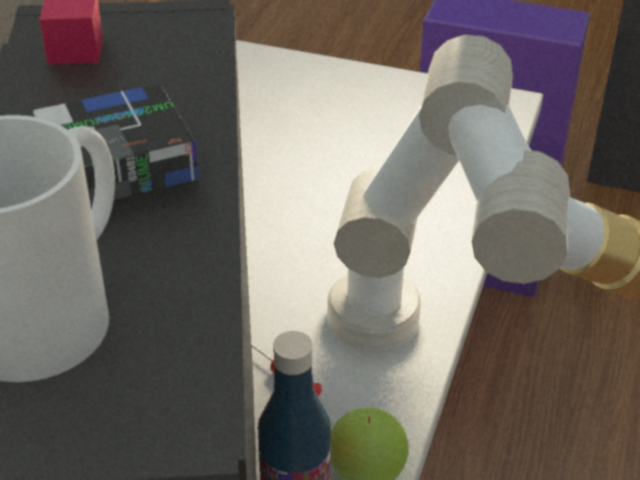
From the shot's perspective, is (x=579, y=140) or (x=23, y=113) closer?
(x=23, y=113)

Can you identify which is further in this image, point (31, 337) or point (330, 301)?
point (330, 301)

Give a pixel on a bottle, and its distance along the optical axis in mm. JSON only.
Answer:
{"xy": [294, 417], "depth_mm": 827}

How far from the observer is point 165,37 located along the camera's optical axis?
78.5 cm

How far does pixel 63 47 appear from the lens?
74.7 cm

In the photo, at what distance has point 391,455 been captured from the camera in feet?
3.099

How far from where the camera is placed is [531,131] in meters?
1.456

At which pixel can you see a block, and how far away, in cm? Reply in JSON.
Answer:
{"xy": [71, 31], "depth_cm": 73.9}

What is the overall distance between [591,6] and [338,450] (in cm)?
250.9

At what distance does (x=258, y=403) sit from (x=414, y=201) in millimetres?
256

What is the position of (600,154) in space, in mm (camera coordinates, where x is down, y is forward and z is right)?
(-195, 2425, 640)

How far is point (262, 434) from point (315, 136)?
64.9cm

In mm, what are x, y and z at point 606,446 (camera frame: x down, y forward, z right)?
(366, 1884, 508)

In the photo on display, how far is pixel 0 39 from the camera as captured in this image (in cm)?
152.2

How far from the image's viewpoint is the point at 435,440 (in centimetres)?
189.2

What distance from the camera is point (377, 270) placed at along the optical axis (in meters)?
1.052

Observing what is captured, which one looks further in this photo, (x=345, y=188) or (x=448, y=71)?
(x=345, y=188)

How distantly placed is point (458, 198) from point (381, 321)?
0.280m

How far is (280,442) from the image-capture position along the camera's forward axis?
0.837 metres
